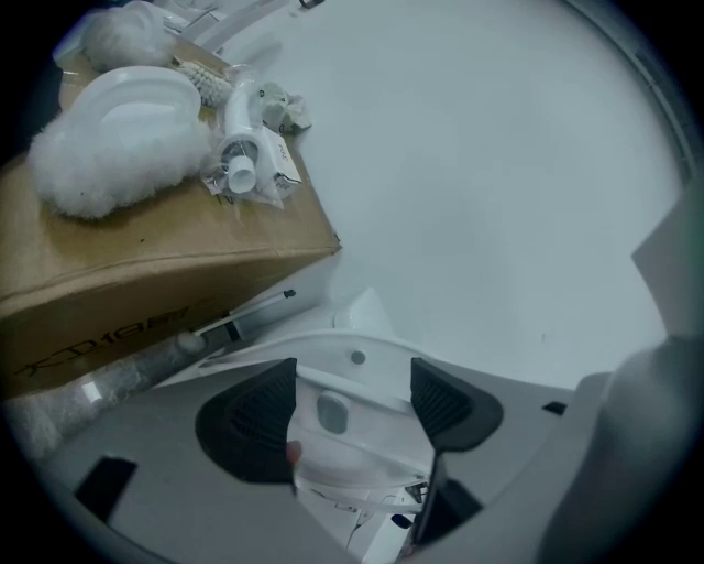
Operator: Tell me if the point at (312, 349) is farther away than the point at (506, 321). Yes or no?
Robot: no
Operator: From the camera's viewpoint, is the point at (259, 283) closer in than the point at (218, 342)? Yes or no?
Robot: yes
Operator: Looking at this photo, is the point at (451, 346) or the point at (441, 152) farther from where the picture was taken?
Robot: That would be the point at (451, 346).
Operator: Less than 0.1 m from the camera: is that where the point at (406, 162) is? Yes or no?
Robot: no
